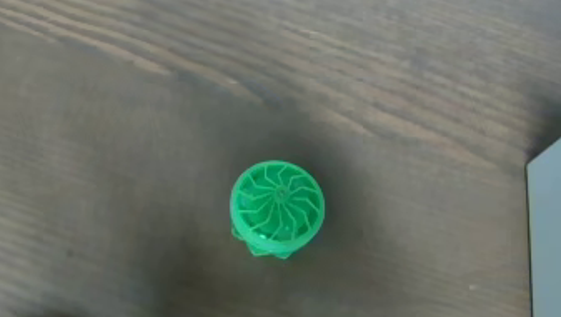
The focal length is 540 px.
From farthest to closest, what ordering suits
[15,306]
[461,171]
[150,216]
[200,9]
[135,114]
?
[200,9] > [461,171] > [135,114] > [150,216] > [15,306]

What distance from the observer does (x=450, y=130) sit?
36.6 centimetres

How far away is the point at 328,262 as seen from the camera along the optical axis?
309 mm

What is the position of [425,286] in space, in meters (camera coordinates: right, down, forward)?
(0.083, 0.074, 0.313)

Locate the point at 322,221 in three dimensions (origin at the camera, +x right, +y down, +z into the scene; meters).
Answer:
(0.022, 0.034, 0.295)

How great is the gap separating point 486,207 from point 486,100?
0.271 feet

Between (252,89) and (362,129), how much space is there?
76mm

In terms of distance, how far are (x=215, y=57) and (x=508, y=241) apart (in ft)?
0.721

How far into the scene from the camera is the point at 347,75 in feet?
1.225

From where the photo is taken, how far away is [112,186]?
1.012 ft

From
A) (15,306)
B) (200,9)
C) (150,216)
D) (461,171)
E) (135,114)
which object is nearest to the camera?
(15,306)

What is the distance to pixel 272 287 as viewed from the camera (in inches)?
11.69

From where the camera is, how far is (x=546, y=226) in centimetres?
32.3

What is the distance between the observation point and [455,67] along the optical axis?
0.392 metres

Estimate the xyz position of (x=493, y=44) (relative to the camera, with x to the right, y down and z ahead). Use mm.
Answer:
(158, -85, 410)

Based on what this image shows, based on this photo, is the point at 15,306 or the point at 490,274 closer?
the point at 15,306

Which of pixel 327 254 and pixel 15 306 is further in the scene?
pixel 327 254

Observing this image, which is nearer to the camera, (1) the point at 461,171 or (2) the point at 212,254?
(2) the point at 212,254

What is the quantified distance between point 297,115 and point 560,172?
0.528 ft

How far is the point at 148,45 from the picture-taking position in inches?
14.06

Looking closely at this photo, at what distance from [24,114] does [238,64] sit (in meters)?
0.138

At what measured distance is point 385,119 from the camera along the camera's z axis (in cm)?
36.2

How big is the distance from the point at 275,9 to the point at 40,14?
16.0cm
